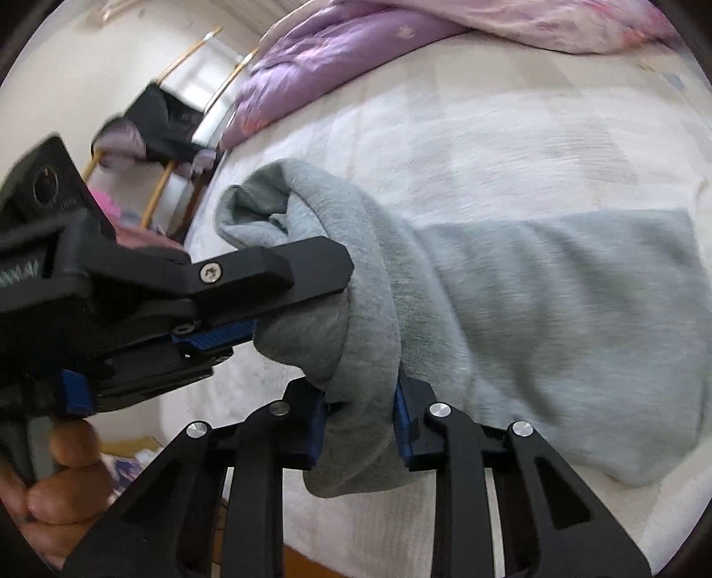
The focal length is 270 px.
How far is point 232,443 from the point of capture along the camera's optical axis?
6.4 centimetres

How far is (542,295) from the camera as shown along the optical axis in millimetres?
158

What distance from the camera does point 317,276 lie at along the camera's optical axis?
7.9 centimetres

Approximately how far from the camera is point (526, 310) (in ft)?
0.536

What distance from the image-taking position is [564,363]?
14.1 cm

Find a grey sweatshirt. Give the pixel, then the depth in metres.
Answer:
[556,311], 0.151 metres

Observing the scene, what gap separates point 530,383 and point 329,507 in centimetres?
23.5

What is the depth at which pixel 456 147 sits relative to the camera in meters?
0.271

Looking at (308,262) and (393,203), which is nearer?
(308,262)

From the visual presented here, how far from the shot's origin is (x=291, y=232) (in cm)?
9.8

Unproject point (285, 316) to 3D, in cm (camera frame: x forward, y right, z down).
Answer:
(7.7, -2.0, 0.7)

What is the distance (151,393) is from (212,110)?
2.467 meters

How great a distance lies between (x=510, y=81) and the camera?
24.8 centimetres

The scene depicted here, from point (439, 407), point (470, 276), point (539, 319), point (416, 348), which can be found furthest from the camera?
point (470, 276)

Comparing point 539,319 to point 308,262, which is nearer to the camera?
point 308,262

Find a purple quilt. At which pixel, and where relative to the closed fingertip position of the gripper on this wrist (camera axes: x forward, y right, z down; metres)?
(312, 58), offset (0.351, -0.108, -0.599)

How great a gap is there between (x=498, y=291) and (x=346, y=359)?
0.142 meters

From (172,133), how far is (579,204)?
178.7cm

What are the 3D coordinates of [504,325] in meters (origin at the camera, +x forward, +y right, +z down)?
(0.171, 0.103, 0.024)
